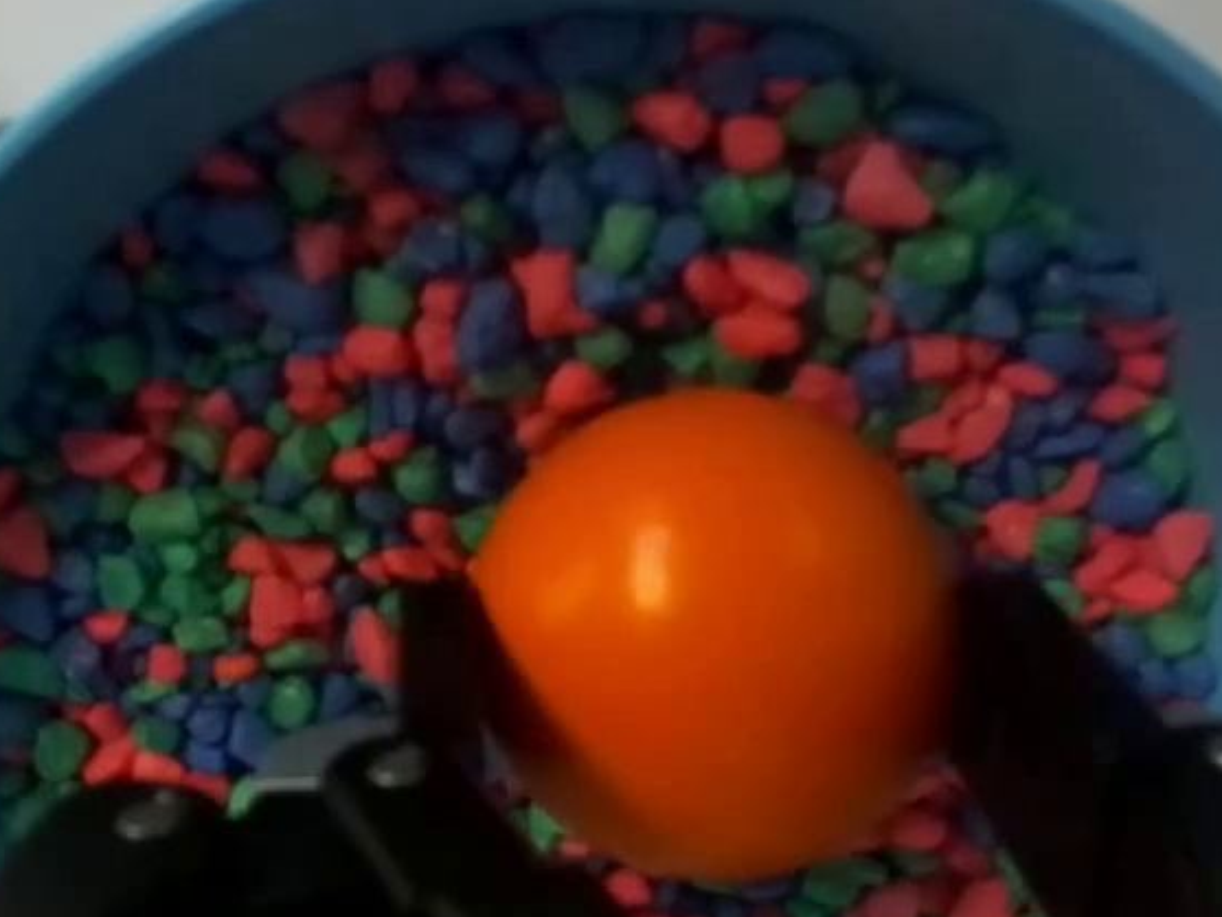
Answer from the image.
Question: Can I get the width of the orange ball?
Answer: 4.5 centimetres.

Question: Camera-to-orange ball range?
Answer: 15.3 centimetres.

